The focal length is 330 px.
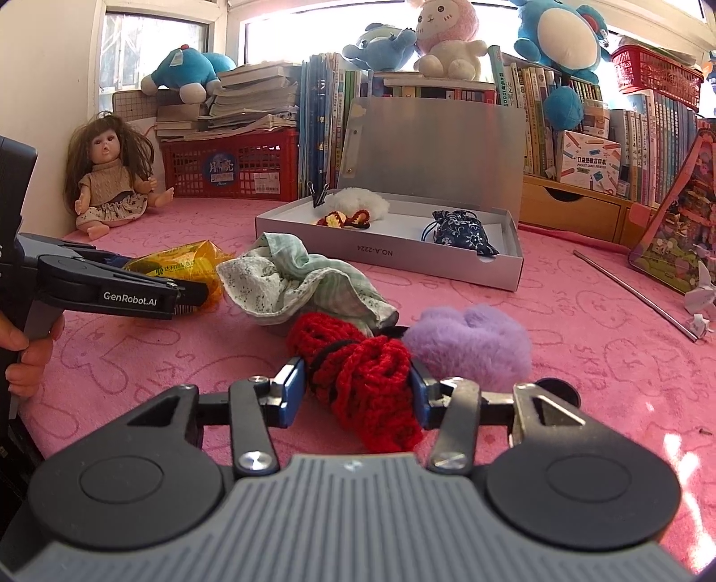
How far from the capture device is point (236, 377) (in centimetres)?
18.7

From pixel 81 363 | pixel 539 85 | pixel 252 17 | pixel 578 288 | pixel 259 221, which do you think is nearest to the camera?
pixel 81 363

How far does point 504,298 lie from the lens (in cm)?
28.7

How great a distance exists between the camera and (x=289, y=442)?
0.15m

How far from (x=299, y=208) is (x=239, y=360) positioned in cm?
31.5

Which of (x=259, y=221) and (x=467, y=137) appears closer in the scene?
(x=259, y=221)

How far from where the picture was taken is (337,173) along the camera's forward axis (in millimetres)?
613

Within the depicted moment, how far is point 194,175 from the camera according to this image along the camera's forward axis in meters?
0.68

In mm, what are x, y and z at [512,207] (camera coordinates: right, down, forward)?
(251, -124, 480)

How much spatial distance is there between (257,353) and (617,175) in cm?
61.3

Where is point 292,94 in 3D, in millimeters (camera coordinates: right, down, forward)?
(-116, -357, 545)

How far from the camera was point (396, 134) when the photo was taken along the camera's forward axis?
0.54m

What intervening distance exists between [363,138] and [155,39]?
0.65 metres

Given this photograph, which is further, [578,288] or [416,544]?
[578,288]

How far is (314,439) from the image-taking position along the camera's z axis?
150 millimetres

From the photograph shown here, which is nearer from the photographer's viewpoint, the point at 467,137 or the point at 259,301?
the point at 259,301

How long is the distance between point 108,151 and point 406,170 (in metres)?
0.56

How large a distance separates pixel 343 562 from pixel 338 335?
115 mm

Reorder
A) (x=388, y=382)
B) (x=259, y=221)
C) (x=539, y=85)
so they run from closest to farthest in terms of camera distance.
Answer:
(x=388, y=382), (x=259, y=221), (x=539, y=85)

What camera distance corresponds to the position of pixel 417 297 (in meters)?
0.28

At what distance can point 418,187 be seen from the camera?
545mm

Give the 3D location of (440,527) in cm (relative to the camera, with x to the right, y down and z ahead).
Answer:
(1.3, 3.7, 3.9)

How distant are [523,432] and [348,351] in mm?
81
